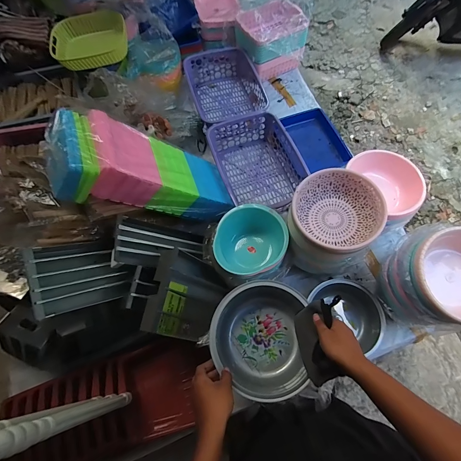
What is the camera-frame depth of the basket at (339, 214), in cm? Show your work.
Edges: (290, 209), (387, 209)
Actual size across the view: about 28.0 cm
Size in pixels = 387 - 290 = 97 px
Focal length: about 270 px
Distance = focal length * actual size / size in pixels = 270 * 28.0 / 97 = 77.9 cm
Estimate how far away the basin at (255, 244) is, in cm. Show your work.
Edges: (212, 240), (289, 240)
Actual size across the view: about 25.1 cm
Size in pixels = 289 - 212 = 77 px
Distance = focal length * actual size / size in pixels = 270 * 25.1 / 77 = 88.0 cm
